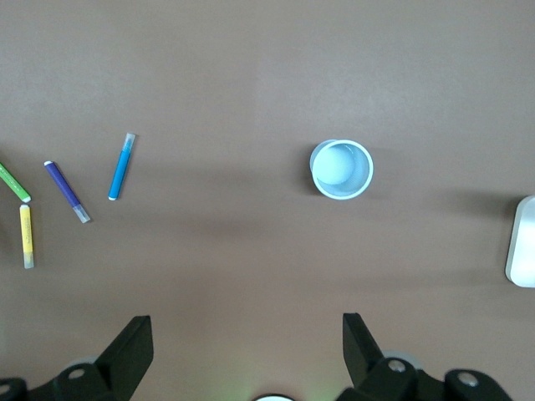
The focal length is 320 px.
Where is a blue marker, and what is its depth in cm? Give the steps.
Position in the image: (127, 148)
Opposite edges: (112, 200), (131, 133)
Span in the image = √((131 - 112)² + (200 - 133)²) = 70 px
Actual span ≈ 13.1 cm
Distance from the camera = focal length · actual span / span in the image = 320 · 13.1 / 70 = 59.9 cm
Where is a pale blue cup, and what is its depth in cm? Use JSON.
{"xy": [340, 162], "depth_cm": 56.6}
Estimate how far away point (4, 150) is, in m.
0.61
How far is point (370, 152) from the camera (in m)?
0.57
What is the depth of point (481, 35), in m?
0.52
